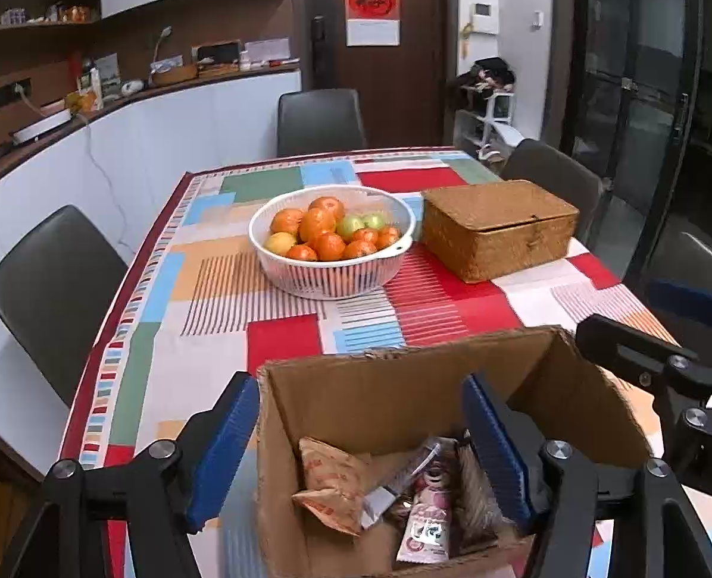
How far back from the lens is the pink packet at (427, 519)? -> ~250 mm.
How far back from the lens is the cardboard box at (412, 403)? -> ~274 mm.
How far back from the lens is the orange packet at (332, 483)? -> ~256 mm.
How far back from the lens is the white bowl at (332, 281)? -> ~485 mm.
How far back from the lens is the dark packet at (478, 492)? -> ~239 mm.
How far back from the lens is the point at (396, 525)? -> ~262 mm.
